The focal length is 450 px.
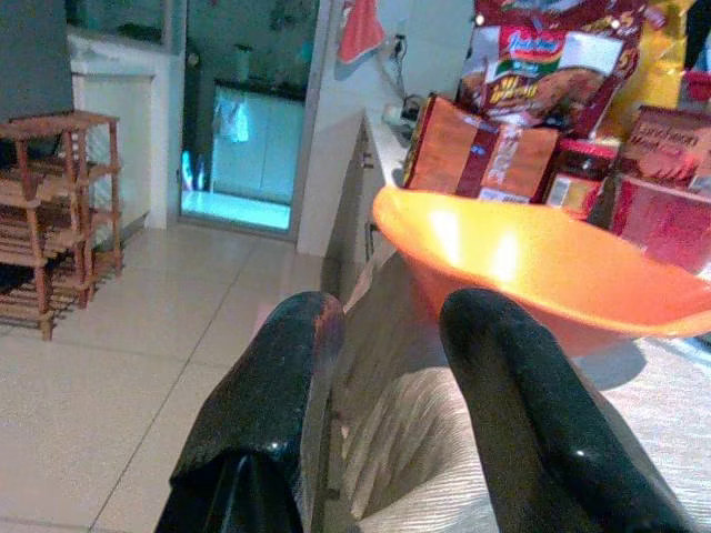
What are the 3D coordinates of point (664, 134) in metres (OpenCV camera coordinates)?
(0.329, -0.143, 0.493)

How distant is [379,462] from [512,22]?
485mm

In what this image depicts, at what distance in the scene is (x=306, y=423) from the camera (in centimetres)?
6.2

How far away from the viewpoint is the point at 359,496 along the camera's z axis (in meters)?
0.261

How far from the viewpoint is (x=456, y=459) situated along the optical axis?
7.07 inches

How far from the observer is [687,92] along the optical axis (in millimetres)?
557

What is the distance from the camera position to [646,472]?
56 mm

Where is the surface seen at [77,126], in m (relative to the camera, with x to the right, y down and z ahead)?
(-0.746, -0.368, 1.185)

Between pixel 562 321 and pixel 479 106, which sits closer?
pixel 562 321

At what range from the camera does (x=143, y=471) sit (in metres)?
0.963

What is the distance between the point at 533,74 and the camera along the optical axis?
1.691 ft

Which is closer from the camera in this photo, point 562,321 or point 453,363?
point 453,363

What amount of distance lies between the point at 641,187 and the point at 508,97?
0.176 meters

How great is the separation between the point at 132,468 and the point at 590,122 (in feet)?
3.473

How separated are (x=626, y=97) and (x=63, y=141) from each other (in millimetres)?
1282

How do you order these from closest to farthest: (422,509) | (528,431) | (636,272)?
(528,431), (422,509), (636,272)

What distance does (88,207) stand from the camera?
4.317 feet

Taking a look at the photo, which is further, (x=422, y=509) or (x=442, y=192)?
(x=442, y=192)

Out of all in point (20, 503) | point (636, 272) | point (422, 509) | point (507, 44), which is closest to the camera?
point (422, 509)

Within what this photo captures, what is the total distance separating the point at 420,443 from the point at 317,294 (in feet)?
0.452

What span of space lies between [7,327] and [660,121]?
5.058 ft

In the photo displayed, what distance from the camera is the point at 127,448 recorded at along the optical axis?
1.001 meters

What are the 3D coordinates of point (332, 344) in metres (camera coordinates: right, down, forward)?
(-0.006, 0.016, 0.092)
